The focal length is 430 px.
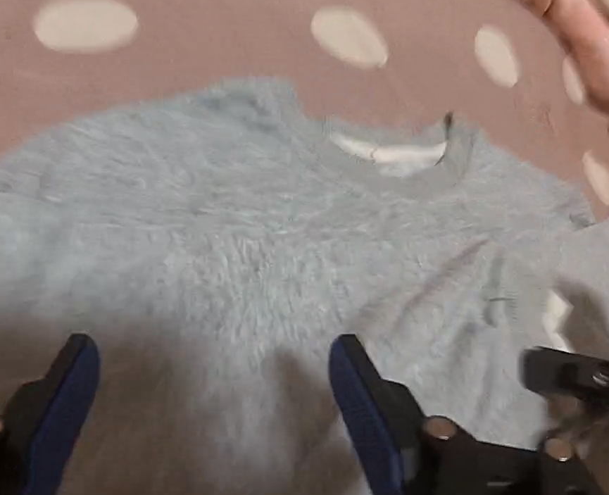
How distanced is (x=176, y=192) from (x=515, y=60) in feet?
1.410

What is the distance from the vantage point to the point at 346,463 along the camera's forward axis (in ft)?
0.500

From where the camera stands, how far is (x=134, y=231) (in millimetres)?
164

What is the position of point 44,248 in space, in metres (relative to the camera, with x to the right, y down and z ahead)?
(-0.098, 0.001, 0.143)

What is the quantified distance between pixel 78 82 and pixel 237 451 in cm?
19.9

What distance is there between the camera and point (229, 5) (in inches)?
10.89

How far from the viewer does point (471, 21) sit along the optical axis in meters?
0.398

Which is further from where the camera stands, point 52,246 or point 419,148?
point 419,148

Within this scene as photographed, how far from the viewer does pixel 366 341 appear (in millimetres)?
183

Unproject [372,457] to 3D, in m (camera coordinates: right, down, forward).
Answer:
(0.017, 0.046, 0.087)

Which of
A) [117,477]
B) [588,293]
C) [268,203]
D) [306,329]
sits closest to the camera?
[117,477]

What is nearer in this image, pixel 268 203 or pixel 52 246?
pixel 52 246

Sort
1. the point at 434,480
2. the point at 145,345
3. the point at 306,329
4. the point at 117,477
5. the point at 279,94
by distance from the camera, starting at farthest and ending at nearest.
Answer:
the point at 279,94, the point at 306,329, the point at 145,345, the point at 117,477, the point at 434,480

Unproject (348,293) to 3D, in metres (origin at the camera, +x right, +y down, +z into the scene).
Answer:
(0.020, 0.020, 0.192)

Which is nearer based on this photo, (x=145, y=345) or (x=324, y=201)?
(x=145, y=345)

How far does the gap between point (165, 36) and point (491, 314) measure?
0.843ft

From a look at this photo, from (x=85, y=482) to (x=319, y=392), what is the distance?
93 millimetres

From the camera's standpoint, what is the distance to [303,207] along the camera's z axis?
205mm

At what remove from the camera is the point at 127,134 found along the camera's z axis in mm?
185

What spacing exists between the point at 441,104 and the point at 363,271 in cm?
19.3

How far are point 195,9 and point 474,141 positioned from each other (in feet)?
0.716

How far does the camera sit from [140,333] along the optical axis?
146 mm

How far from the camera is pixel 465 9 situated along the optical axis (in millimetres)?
396
